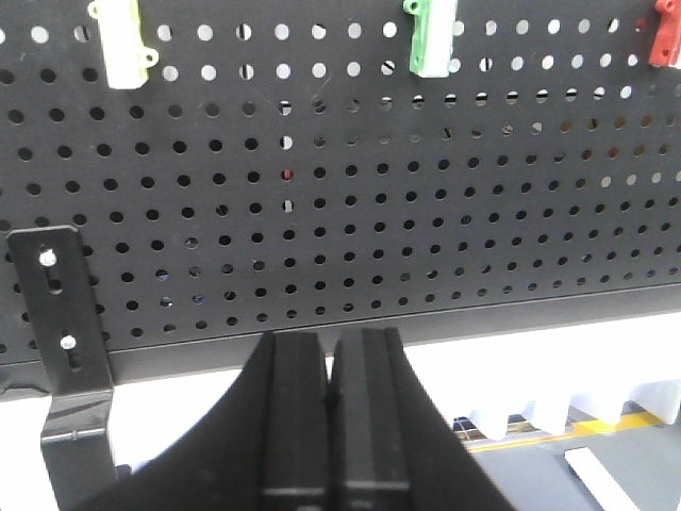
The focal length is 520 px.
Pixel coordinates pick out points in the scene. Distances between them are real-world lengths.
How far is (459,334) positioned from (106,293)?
0.645 feet

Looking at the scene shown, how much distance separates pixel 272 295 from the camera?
0.28 metres

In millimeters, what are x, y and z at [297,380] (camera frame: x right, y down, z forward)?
(-5, 26, 92)

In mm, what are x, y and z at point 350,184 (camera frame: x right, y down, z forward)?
(11, -24, 259)

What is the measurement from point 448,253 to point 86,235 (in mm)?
183

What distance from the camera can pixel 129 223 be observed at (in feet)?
0.80

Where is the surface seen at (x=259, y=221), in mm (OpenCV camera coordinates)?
(-34, -5, 256)

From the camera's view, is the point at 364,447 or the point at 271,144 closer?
the point at 364,447

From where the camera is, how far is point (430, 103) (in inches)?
9.91

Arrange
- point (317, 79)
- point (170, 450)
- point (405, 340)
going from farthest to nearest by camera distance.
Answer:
point (405, 340), point (317, 79), point (170, 450)

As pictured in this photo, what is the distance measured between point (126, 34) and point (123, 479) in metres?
0.18

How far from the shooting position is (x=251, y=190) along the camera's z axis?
0.817 feet

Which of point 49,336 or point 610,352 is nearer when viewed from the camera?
point 49,336

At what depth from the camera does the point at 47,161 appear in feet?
0.74

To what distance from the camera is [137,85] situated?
20.8 centimetres

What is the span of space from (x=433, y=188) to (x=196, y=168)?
0.12m

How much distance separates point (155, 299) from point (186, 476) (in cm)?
20.9

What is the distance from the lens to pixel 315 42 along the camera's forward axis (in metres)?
0.23

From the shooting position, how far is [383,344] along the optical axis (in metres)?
0.10

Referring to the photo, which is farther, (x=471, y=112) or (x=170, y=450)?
(x=471, y=112)

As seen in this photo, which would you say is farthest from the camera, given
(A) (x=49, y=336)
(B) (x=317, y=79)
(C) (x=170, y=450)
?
(A) (x=49, y=336)

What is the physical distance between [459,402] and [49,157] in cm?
24.3

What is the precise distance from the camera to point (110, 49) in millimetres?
202
